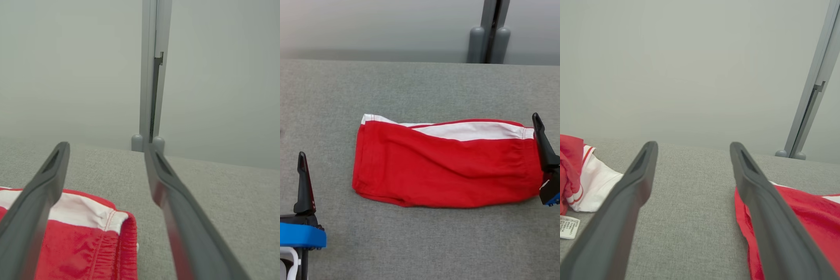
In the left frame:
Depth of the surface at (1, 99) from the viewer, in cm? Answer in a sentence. From where the picture was taken, the surface at (1, 99) is about 65.7 centimetres away.
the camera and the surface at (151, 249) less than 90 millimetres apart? no
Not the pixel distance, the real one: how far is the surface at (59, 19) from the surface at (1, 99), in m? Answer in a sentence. The surface at (1, 99) lies at a distance from the surface at (59, 19) of about 0.400 metres.
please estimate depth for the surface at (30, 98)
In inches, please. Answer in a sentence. The surface at (30, 98) is at a depth of 24.9 inches.
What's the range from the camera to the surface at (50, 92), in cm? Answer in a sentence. Seen from the camera, the surface at (50, 92) lies at a depth of 60.9 centimetres.
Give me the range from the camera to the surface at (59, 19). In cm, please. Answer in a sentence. From the lens, the surface at (59, 19) is about 48.8 centimetres away.
